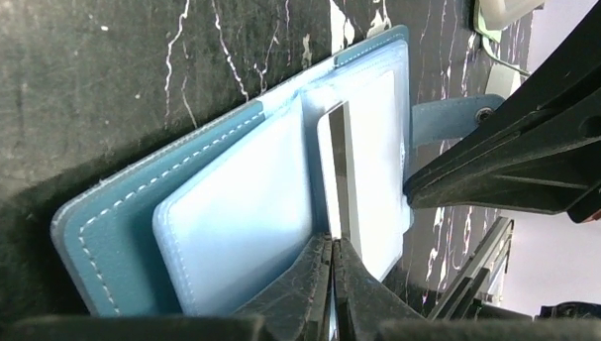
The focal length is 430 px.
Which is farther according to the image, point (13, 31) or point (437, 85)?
point (437, 85)

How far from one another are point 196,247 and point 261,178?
0.087 feet

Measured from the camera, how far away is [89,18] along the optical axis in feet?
0.26

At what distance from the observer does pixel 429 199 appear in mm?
191

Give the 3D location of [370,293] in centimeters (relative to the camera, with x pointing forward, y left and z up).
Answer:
(9.0, -1.5, -2.6)

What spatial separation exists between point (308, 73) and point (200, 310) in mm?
74

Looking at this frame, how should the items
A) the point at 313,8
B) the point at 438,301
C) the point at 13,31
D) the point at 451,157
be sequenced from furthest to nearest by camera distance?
the point at 438,301, the point at 451,157, the point at 313,8, the point at 13,31

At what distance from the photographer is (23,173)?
74 millimetres

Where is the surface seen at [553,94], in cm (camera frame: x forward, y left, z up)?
(16.4, -10.1, 3.0)

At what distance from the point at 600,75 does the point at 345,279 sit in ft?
0.44

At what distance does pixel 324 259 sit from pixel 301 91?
49 mm

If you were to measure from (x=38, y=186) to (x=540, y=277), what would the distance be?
72.5 centimetres

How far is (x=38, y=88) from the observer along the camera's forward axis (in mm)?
75

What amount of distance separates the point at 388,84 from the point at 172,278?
112 millimetres

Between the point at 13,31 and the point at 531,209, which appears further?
the point at 531,209

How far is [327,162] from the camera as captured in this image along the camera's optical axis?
0.439ft

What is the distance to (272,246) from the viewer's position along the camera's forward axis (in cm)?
11.9

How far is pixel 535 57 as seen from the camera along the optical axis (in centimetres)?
58.0

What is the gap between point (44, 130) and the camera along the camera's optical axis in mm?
76

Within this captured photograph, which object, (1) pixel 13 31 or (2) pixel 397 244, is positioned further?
(2) pixel 397 244

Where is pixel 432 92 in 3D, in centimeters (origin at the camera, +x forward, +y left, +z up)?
(24.6, -7.7, 4.5)

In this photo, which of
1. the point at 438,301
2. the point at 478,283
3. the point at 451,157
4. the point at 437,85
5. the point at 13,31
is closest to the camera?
the point at 13,31

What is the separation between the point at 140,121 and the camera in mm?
91
